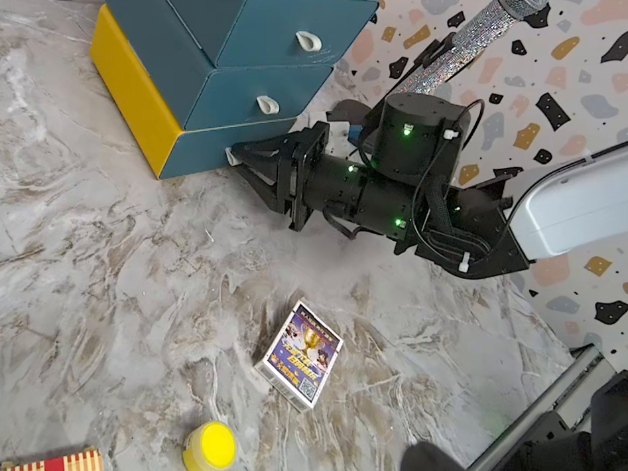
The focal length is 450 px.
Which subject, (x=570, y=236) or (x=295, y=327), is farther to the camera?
(x=295, y=327)

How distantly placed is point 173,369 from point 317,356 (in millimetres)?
145

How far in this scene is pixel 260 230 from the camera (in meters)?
0.53

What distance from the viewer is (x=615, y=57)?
0.73 m

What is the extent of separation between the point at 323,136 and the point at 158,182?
182mm

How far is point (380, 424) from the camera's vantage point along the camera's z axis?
1.593 ft

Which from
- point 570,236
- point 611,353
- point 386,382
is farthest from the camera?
point 611,353

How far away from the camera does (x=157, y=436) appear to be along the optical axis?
0.34m

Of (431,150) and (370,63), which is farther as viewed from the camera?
(370,63)

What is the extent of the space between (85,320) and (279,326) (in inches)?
7.82

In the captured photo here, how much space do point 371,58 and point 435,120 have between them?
0.58m

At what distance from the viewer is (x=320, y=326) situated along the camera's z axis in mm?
479

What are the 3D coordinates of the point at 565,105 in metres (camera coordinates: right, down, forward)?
(0.349, -0.181, 0.773)

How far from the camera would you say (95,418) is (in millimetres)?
313

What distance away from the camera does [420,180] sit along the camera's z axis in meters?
0.42

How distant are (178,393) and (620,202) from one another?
14.16 inches

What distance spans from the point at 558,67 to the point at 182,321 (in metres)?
0.66

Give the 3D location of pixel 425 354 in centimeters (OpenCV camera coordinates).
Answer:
(11.9, 12.9, 58.4)

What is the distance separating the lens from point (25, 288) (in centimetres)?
32.3

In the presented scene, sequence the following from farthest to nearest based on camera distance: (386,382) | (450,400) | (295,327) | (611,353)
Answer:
(611,353) > (450,400) > (386,382) > (295,327)

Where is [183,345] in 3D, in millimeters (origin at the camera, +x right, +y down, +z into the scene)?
(-118, 94, 390)

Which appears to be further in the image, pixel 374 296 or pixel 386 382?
pixel 374 296

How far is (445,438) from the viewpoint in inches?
20.93
